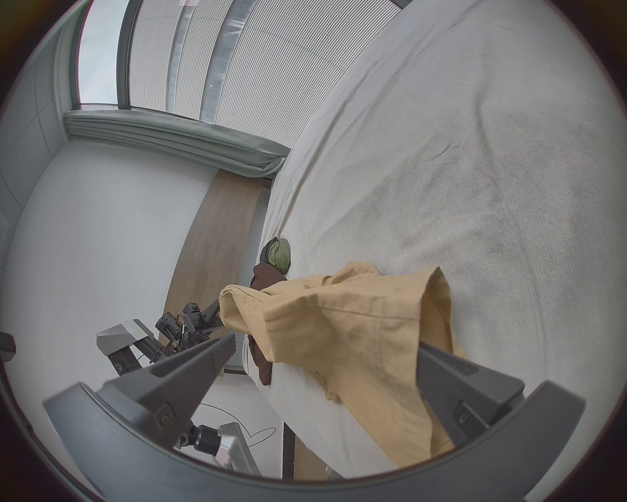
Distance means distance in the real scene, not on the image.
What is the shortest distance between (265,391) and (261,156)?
4.631 ft

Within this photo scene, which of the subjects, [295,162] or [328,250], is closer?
[328,250]

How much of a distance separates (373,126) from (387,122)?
0.05m

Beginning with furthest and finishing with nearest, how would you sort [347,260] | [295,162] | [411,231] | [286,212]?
[295,162] → [286,212] → [347,260] → [411,231]

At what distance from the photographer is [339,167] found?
0.39 metres

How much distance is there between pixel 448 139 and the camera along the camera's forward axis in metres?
0.15

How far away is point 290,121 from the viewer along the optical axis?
1019 mm

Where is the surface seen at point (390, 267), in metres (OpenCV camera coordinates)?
(0.099, 0.021, 0.208)

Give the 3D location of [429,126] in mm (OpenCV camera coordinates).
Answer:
(166, -178, 177)

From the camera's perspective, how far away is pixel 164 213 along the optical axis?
927 millimetres

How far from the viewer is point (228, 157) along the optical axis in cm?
110.2

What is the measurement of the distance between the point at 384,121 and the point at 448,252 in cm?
28.9

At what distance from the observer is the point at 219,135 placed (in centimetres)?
96.6

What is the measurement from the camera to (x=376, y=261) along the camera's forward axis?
0.23 meters

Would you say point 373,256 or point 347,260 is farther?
point 347,260

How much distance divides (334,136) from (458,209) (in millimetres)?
474

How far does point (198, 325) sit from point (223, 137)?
4.089 feet

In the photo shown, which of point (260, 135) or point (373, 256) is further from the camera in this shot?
point (260, 135)

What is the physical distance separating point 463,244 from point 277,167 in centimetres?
132.3

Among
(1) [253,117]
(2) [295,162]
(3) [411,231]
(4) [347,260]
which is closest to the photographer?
(3) [411,231]

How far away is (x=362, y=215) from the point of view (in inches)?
11.02

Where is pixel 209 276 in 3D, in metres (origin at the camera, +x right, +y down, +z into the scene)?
(-0.624, 0.148, 0.911)

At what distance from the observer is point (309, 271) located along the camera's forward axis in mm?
402
